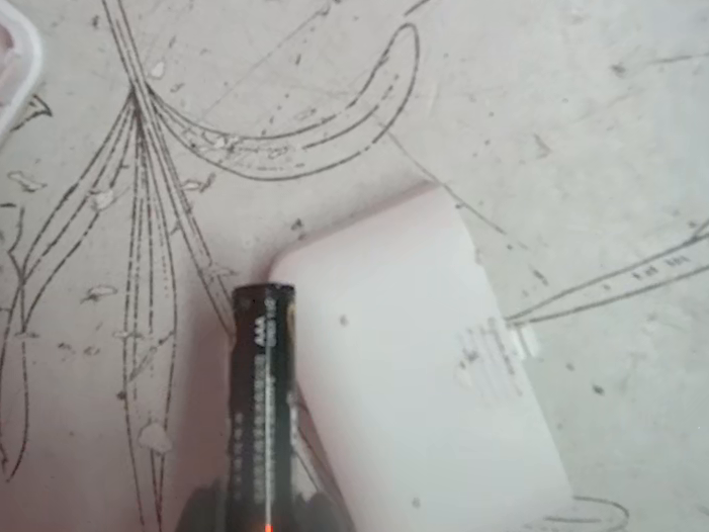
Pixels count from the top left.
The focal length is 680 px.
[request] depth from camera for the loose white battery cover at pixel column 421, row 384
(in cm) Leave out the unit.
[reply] 11.6
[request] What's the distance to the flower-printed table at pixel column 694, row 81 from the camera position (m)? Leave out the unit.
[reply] 0.125
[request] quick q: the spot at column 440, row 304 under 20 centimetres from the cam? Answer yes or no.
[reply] yes
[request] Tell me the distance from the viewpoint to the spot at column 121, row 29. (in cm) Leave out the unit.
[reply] 11.5
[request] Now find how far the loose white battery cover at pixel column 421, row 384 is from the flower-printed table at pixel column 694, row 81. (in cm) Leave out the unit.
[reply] 6.9
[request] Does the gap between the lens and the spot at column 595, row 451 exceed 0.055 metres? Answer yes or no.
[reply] yes
